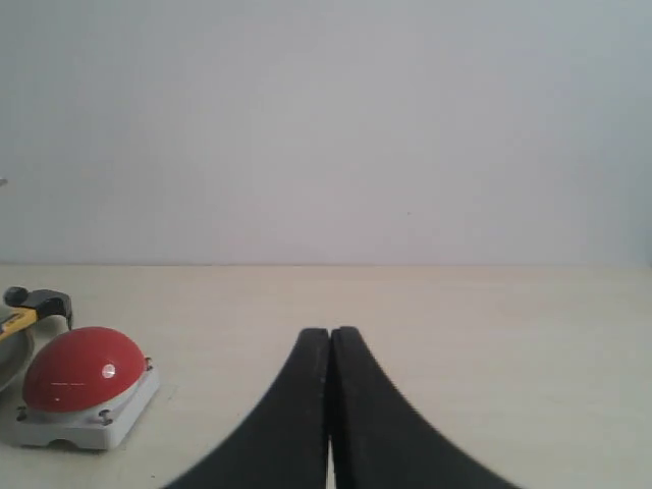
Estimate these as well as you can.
(1) Which has the larger depth value, the spot at (175, 389) or the spot at (39, 156)?
Solution: the spot at (39, 156)
(2) Which is closest to the camera between the spot at (388, 240) and the spot at (113, 28)?
Solution: the spot at (113, 28)
(3) depth of the spot at (160, 246)
Write numbers in words.
Solution: twenty-eight inches
(4) How far into the scene is the spot at (202, 178), counting from the camera? Write numbers in words.
Solution: twenty-six inches
(5) How far does the spot at (160, 246) sit from the spot at (202, 178)? Write numbers in words.
Solution: five inches
(6) What's the camera depth reading for the spot at (142, 157)? Write numbers in words.
Solution: twenty-six inches
